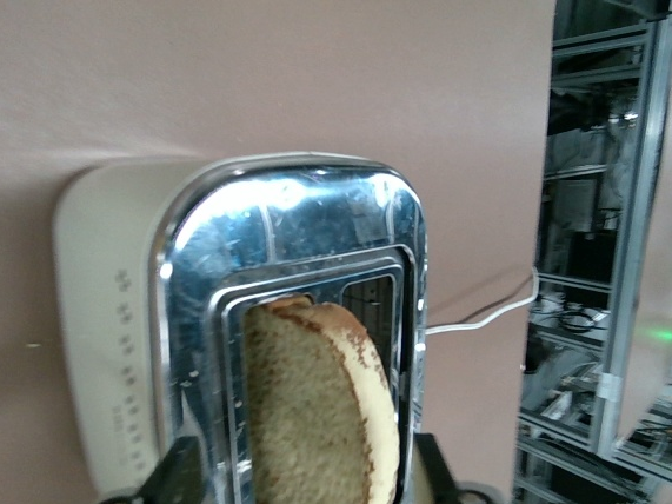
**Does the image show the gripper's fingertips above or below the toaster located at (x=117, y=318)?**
below

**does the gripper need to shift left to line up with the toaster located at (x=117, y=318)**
yes

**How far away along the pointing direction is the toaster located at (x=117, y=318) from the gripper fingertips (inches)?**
1 in

